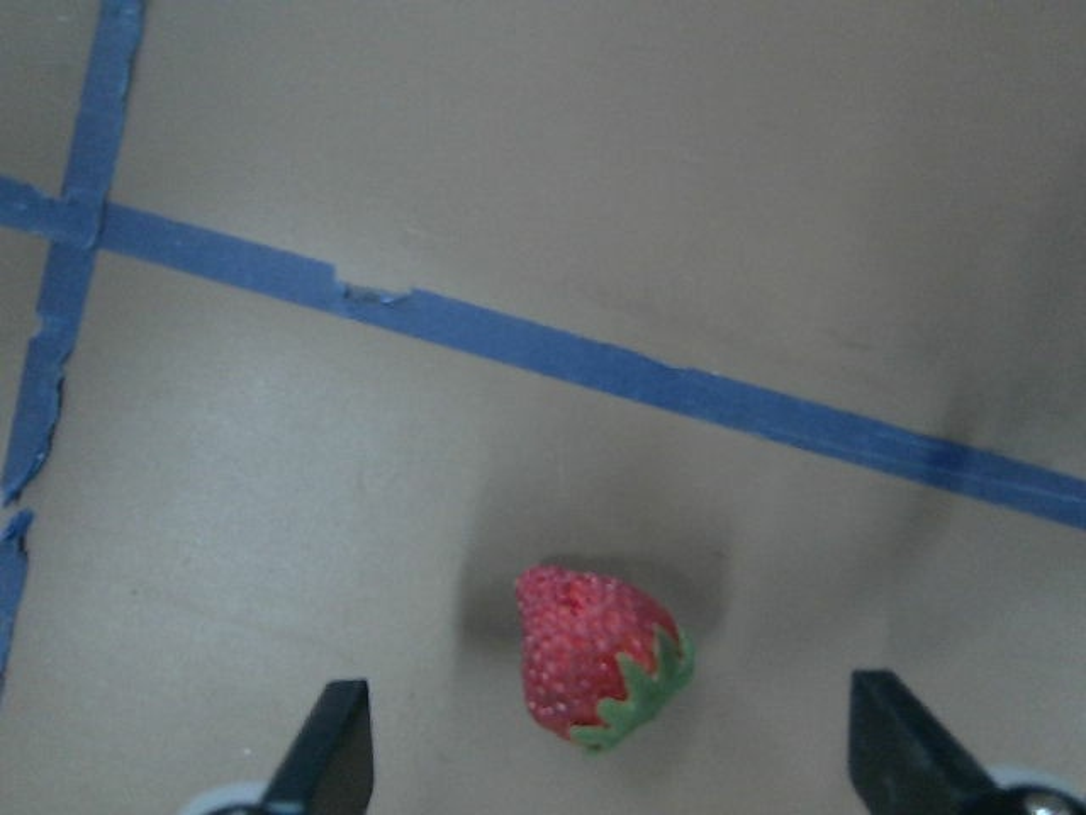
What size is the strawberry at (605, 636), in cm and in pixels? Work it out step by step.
True size ≈ 3.0 cm
Endpoints: (601, 576), (614, 744)
Apparent size = √((614 − 601)² + (744 − 576)²) = 169 px
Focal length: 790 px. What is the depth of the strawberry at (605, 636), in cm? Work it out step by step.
Depth = focal length × true size ÷ apparent size = 790 × 3.0 ÷ 169 = 14.0 cm
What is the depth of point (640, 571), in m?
0.167
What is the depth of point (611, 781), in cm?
17.3
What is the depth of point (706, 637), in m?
0.168
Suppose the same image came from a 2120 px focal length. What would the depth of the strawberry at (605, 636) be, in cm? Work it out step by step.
Depth = focal length × true size ÷ apparent size = 2120 × 3.0 ÷ 169 = 37.6 cm
